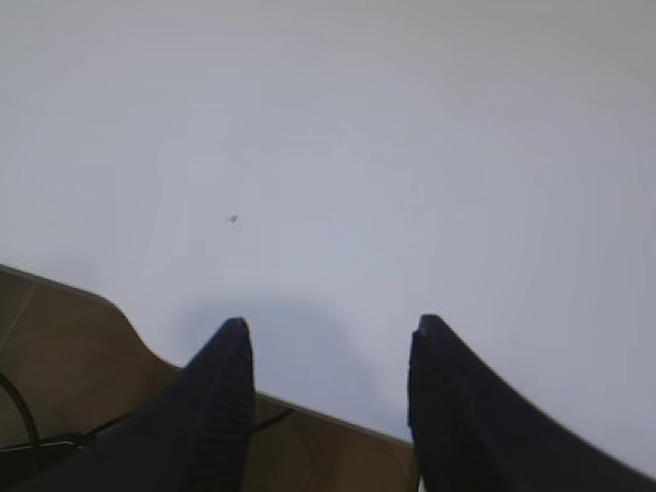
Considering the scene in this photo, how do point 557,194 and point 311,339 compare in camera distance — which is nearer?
point 311,339

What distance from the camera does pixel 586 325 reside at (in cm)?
33.0

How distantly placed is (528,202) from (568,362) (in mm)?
106

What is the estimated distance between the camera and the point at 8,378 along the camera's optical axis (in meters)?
1.046

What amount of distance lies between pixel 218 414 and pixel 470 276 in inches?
10.85

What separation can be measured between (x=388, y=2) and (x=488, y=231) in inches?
8.60

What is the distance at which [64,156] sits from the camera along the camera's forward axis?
0.379 meters

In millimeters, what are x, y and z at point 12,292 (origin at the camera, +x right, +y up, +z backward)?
(-626, -92, -1110)

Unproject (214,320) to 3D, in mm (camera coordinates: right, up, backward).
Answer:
(-67, -44, -330)

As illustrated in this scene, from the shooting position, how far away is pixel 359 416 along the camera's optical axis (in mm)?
308

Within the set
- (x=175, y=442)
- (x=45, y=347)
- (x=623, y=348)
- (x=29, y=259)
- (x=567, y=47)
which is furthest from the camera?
(x=45, y=347)

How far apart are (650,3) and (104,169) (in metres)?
0.452

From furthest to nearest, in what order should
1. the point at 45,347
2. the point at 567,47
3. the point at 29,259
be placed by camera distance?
the point at 45,347
the point at 567,47
the point at 29,259

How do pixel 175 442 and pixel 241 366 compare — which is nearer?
pixel 175 442

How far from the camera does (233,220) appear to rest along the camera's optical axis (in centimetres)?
35.9

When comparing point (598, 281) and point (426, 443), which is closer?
point (426, 443)

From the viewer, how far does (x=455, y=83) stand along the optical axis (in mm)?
409

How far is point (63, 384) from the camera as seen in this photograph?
1.041 metres

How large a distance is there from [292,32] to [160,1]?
0.115 meters

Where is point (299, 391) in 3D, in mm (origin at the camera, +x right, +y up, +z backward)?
(-16, -81, -314)

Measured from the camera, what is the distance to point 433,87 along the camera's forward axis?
0.407 metres

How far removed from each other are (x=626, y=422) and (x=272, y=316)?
206mm

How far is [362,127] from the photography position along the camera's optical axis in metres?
0.391
